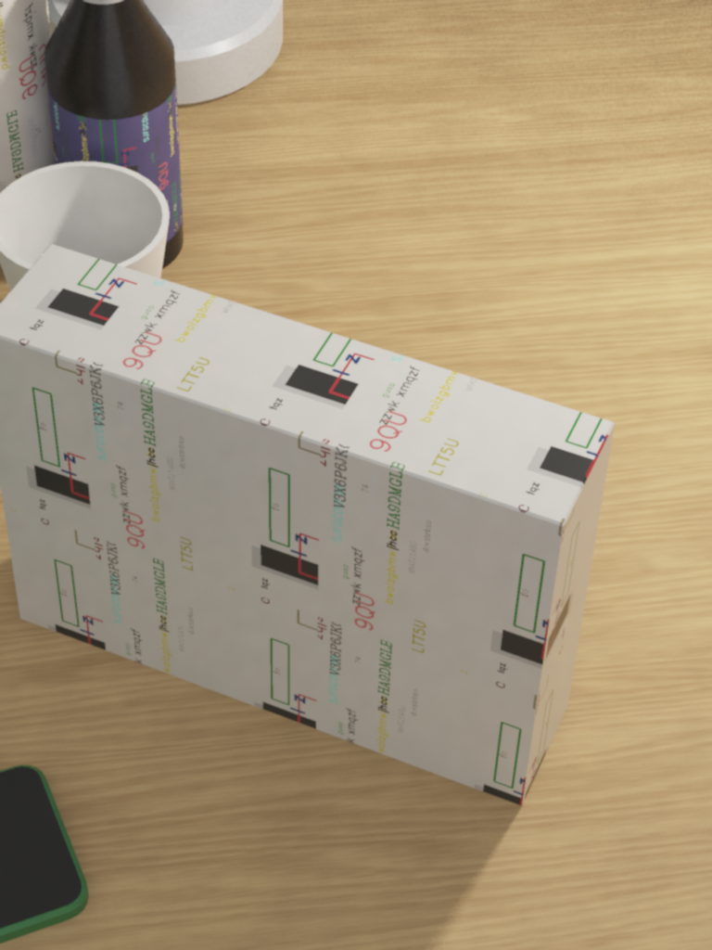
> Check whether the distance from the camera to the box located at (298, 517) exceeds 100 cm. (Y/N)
N
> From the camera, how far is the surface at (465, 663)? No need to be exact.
72 cm
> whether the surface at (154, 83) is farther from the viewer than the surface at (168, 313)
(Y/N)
Y
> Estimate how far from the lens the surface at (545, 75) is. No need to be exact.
110 cm
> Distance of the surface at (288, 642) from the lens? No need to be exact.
76 cm
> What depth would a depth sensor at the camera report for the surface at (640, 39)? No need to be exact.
112 cm
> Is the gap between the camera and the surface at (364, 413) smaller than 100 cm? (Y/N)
Y
